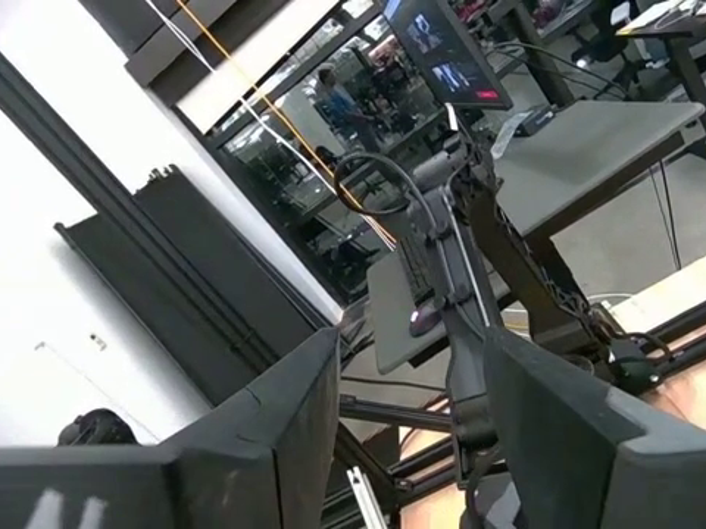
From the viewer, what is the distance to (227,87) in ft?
11.49

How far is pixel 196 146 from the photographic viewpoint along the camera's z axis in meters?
3.54

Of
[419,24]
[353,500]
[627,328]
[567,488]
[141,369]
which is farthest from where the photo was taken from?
[141,369]

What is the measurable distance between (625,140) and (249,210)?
10.091ft

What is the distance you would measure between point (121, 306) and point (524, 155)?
280.0 centimetres

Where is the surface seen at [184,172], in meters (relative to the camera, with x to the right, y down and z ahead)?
(-1.223, -0.668, 3.501)

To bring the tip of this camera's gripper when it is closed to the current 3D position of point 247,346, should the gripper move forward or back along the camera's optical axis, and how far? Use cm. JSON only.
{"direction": "forward", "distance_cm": 52.6}

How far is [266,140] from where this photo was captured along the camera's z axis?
3707mm

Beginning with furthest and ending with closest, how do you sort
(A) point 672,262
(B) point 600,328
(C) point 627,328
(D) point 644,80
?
(D) point 644,80 → (A) point 672,262 → (C) point 627,328 → (B) point 600,328

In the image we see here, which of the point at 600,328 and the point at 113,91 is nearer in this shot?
the point at 600,328

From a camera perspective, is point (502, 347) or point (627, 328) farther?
point (627, 328)

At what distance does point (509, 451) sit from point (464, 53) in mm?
987

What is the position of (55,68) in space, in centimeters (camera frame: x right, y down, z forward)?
(-200.0, -131.8, 324.1)

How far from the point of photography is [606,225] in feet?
8.39

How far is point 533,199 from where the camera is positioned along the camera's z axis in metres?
0.96

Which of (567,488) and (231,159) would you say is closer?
(567,488)

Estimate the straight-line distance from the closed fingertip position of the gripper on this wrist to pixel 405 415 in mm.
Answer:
606

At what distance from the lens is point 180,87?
348.6cm

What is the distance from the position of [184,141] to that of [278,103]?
74.8 cm

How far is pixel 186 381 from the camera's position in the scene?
3186mm

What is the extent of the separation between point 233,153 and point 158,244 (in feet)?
10.79

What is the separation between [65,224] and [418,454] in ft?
10.14

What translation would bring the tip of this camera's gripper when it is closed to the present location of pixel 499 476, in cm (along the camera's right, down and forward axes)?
(8.8, 13.1, 22.0)

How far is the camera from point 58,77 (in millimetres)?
3247

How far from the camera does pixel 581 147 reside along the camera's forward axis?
1004mm

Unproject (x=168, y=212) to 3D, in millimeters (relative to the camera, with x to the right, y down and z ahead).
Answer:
(-1252, -354, 3273)

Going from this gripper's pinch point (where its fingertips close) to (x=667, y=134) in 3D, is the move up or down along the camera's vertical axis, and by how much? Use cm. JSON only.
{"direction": "up", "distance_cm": 25.5}
